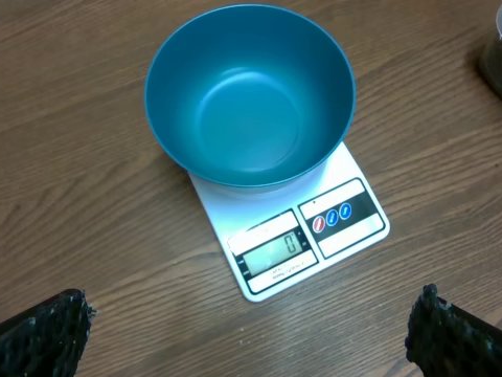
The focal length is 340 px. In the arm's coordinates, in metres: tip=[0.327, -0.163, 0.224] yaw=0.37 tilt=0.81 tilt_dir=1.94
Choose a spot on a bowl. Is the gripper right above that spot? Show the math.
Bowl: at (249, 96)
Going straight down, the gripper lands at: (252, 313)
Offset right in the picture ≈ -0.005 m
Offset up in the picture ≈ 0.202 m
Picture right, in the arm's axes = (cos(yaw), sin(yaw)) = (cos(0.37), sin(0.37)) = (0.932, 0.362)
Picture up, in the arm's axes = (-sin(yaw), cos(yaw)) = (-0.362, 0.932)
Move = offset right · picture right + offset up · picture up = -0.005 · (0.932, 0.362) + 0.202 · (-0.362, 0.932) = (-0.078, 0.186) m
Goal = tip + move = (0.327, -0.163) + (-0.078, 0.186) = (0.249, 0.023) m
Distance to move = √((-0.078)² + 0.186²) = 0.202 m
Lined up (within 0.02 m)? 0.202 ≥ 0.02, so no
